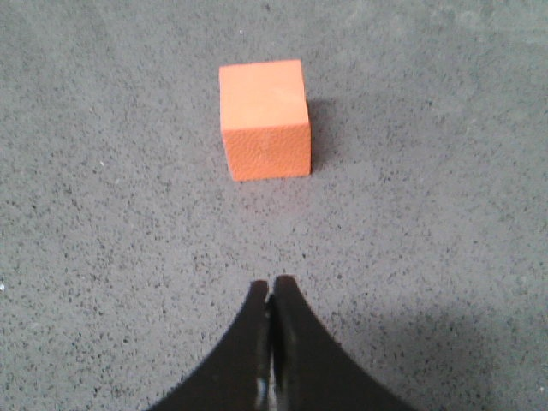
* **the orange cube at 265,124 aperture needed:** 5.6 cm
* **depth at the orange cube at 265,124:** 27.2 cm
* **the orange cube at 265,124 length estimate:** 8.4 cm
